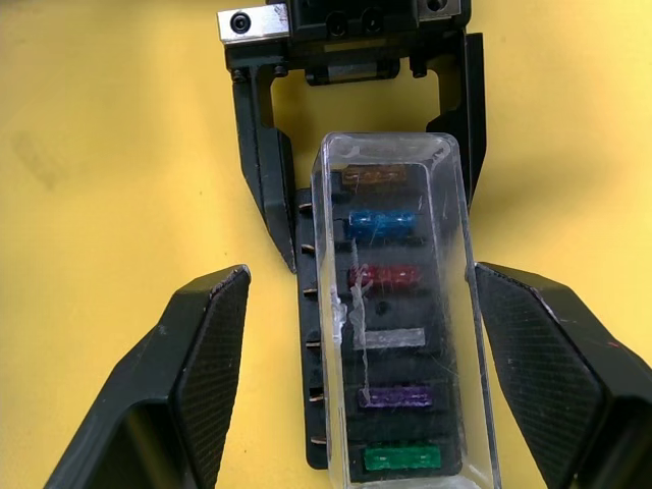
[request] From this vantage point, how far off is the spot at (161, 356)?
[reply] 0.064 m
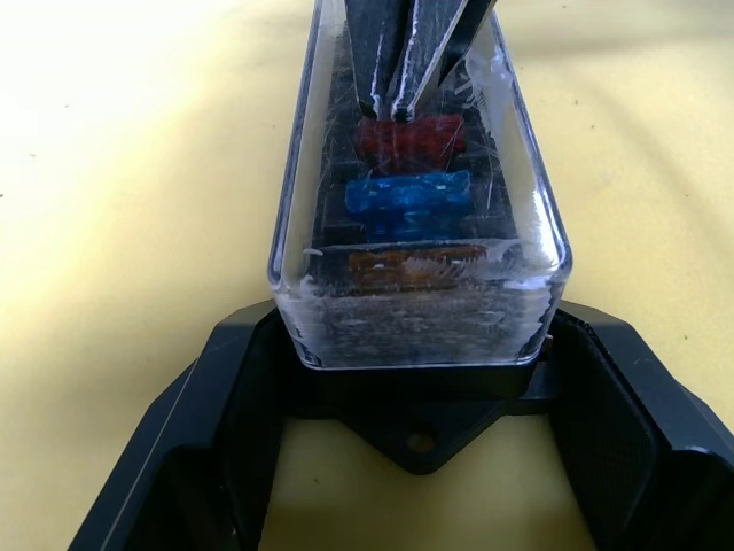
[request] From this vantage point, how far off is the spot at (255, 529)?
[reply] 0.070 m
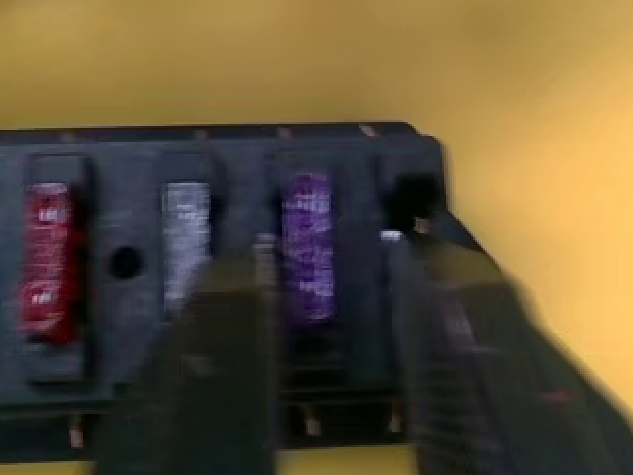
[request] From this vantage point, how far off is the spot at (141, 392)?
[reply] 0.069 m
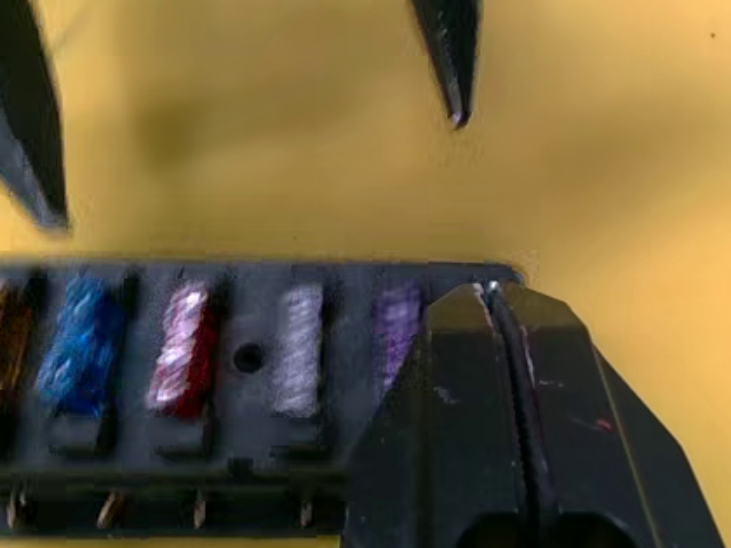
[request] From this vantage point, how far off is the spot at (16, 503)?
[reply] 0.119 m
